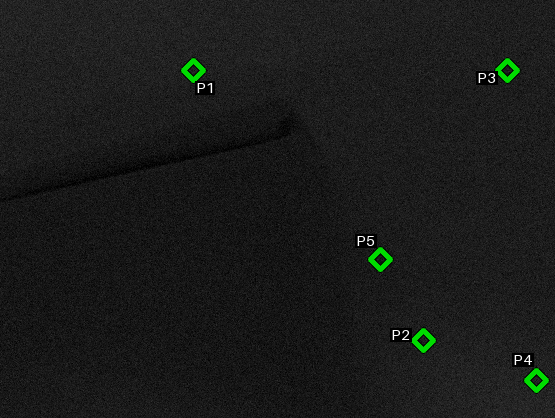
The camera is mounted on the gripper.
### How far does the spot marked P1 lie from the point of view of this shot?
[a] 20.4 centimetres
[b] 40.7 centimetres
[a]

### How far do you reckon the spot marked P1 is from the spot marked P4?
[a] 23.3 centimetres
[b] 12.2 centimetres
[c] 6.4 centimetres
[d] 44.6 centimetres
[b]

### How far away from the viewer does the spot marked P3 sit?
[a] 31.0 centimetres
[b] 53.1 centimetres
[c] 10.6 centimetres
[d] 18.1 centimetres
[d]

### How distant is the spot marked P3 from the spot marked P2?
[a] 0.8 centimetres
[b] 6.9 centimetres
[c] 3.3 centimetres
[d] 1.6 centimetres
[b]

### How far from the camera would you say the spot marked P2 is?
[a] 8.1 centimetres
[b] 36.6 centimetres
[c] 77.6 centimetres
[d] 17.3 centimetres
[d]

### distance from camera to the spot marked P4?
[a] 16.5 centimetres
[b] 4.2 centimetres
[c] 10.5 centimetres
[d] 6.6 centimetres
[a]

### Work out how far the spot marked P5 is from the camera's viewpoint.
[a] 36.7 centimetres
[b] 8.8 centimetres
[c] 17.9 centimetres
[c]

